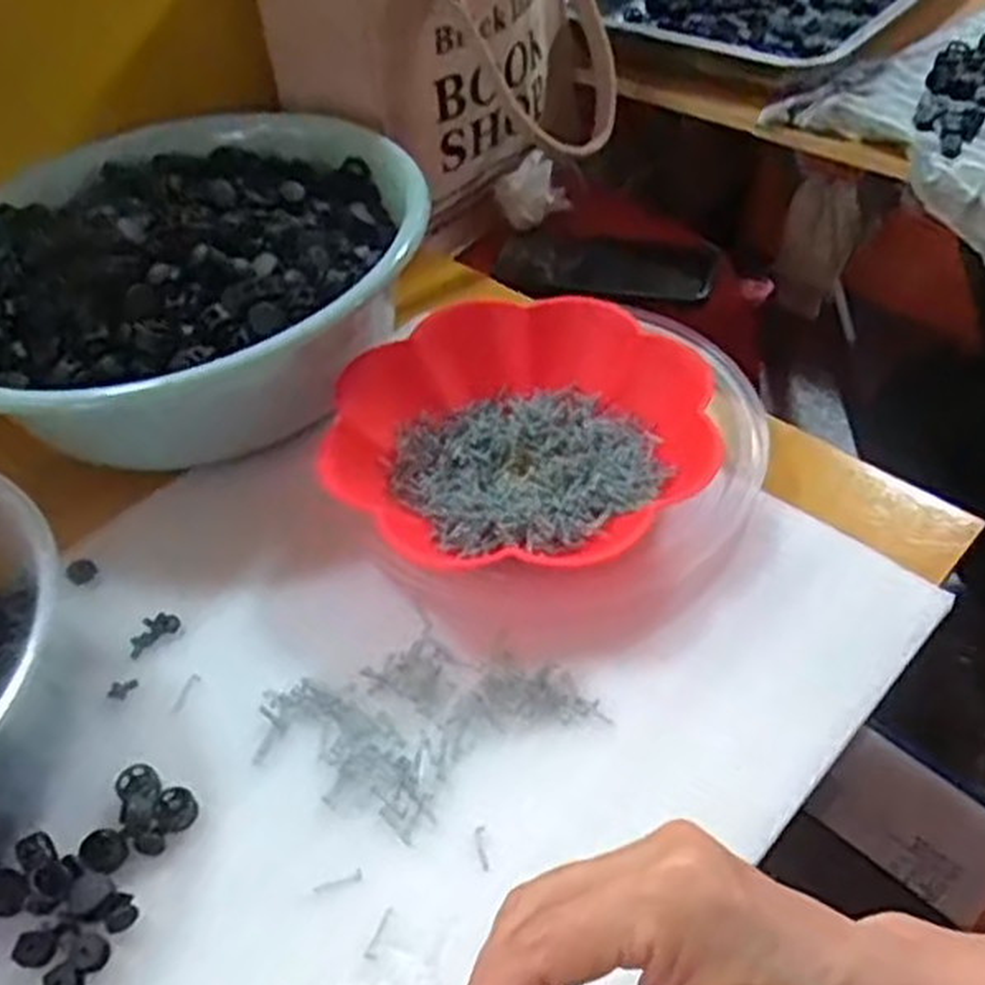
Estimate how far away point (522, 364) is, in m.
0.496
